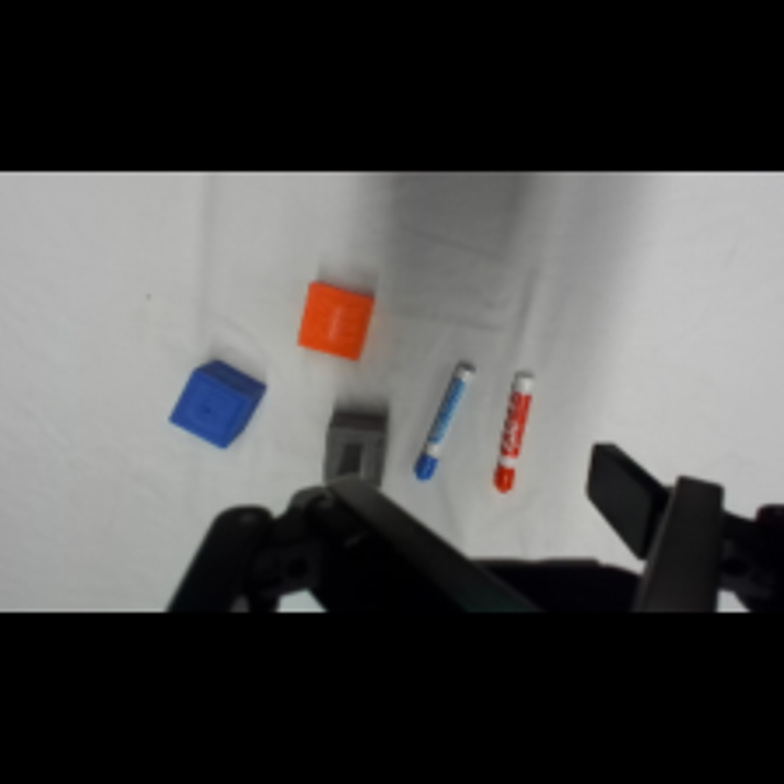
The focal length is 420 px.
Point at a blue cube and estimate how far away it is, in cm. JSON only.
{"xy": [218, 400], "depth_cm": 37.3}
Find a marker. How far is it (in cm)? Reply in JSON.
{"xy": [425, 467], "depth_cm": 43.3}
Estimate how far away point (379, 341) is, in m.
0.414
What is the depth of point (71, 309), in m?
0.397
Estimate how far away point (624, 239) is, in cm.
40.0
